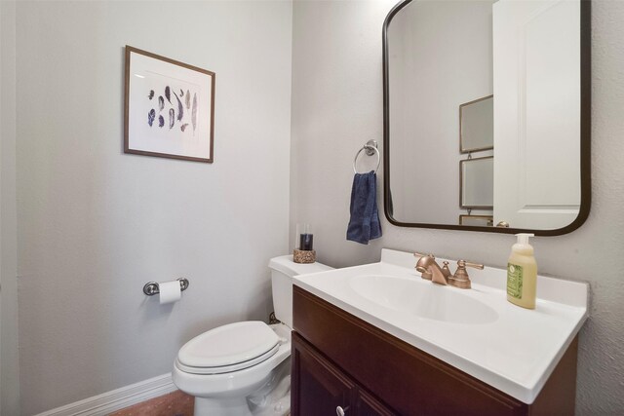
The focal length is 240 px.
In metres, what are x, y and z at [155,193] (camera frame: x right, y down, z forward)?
(-0.84, -0.08, 1.27)

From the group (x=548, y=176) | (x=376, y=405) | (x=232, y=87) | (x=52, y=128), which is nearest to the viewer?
(x=376, y=405)

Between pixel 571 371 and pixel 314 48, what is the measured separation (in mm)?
1796

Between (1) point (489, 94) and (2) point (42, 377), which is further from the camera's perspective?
(2) point (42, 377)

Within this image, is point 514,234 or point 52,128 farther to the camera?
point 52,128

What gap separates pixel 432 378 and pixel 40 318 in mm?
1562

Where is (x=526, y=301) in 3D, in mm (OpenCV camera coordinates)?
(514, 225, 570)

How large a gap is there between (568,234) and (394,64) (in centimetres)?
87

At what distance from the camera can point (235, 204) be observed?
1.51 meters

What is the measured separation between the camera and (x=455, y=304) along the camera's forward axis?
0.69 meters

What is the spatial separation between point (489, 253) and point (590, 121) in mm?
416

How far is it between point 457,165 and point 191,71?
1436 mm

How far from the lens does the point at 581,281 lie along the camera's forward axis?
1.95ft

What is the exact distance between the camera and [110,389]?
1195mm

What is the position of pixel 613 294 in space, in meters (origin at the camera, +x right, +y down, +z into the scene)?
(0.70, 0.20, 0.55)

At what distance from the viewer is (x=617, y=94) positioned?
55 centimetres

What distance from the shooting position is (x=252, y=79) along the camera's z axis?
156 cm

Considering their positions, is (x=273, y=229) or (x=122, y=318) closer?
(x=122, y=318)

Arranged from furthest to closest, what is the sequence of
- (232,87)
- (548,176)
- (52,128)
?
(232,87)
(52,128)
(548,176)

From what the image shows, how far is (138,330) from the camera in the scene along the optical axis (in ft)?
4.09

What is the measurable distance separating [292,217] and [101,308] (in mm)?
1120

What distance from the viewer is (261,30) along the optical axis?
5.20 feet

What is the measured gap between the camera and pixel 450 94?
2.85ft
